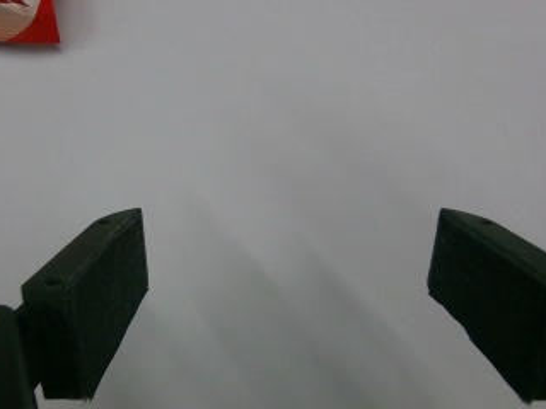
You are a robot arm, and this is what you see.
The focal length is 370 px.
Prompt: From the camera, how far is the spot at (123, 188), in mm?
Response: Around 141 mm.

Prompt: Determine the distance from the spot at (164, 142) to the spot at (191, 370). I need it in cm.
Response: They're about 9.0 cm apart.

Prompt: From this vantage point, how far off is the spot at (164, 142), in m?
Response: Maybe 0.154 m.

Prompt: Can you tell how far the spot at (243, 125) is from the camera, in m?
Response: 0.164 m from the camera.

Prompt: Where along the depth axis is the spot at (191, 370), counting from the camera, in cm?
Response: 11.5 cm, roughly.

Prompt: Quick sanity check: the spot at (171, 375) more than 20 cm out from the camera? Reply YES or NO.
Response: NO.

